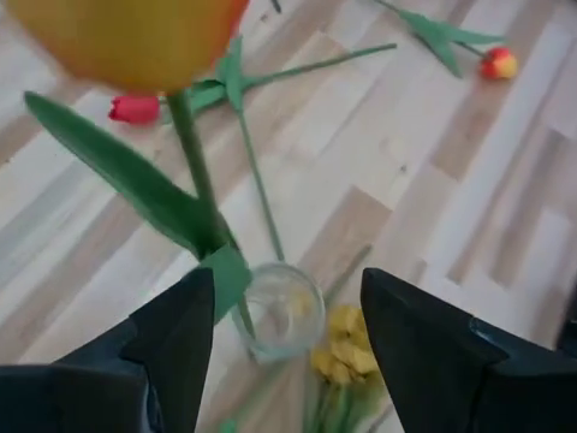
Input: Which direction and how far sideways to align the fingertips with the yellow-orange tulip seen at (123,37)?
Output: left: 3.0 cm
